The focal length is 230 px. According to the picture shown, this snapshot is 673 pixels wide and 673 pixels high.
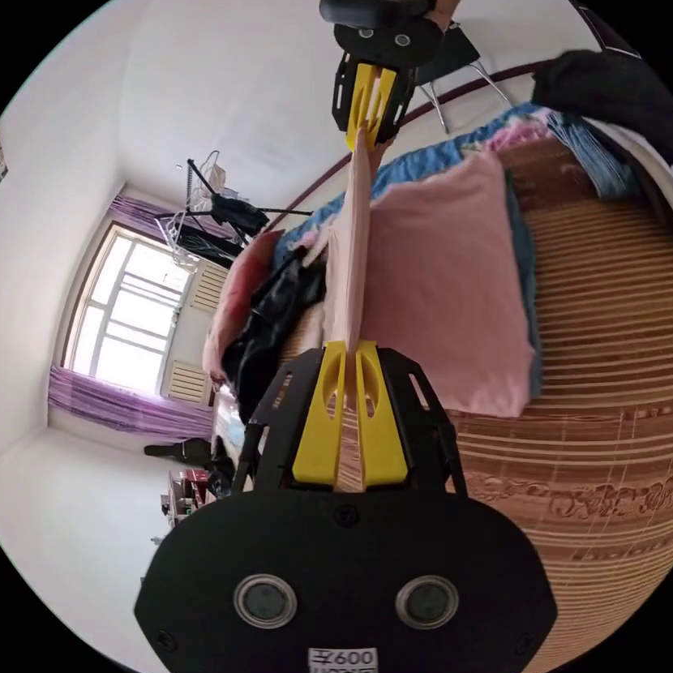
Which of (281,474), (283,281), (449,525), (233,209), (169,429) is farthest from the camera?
(169,429)

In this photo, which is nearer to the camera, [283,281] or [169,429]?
[283,281]

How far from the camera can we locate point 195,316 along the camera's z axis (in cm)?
352.8

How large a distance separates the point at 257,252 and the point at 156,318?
3236 millimetres

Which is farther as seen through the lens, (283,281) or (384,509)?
(283,281)

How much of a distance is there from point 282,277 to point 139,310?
3.613 meters

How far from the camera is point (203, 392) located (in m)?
3.771

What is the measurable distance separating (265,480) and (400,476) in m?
0.041

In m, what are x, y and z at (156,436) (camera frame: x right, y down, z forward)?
(-3.222, 1.750, 3.107)

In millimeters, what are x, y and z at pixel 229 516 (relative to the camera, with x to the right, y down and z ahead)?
(-28, 45, 44)

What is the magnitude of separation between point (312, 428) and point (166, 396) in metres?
4.523

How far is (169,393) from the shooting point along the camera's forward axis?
3.350 meters

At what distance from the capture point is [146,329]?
3000 millimetres

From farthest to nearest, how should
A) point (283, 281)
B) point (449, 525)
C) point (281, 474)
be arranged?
point (283, 281) → point (281, 474) → point (449, 525)

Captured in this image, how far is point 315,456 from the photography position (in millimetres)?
68

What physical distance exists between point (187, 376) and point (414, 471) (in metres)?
4.448

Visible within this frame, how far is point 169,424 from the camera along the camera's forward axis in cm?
329.7

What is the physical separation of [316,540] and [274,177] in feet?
12.415

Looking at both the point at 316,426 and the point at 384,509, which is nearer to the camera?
the point at 384,509

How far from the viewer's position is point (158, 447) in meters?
3.140

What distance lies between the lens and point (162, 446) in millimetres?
3204

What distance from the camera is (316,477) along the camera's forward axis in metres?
0.062

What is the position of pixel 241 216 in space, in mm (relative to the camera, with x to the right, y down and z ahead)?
(-939, -1171, 1977)
